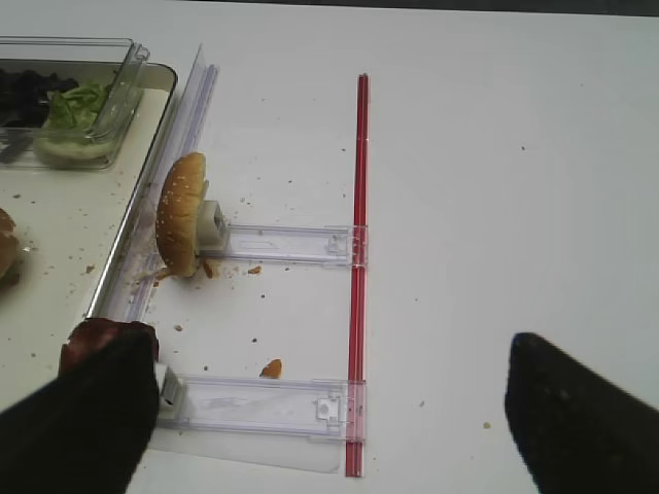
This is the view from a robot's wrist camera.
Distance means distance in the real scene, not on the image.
- dist point column 611, row 63 to point column 212, row 391?
- about 538 millimeters
- Less than 190 millimeters between the lens and the unpatched bun at column 180, row 215?
- no
- Point column 530, row 79 vs point column 212, row 391, which is nearer the lens?
- point column 212, row 391
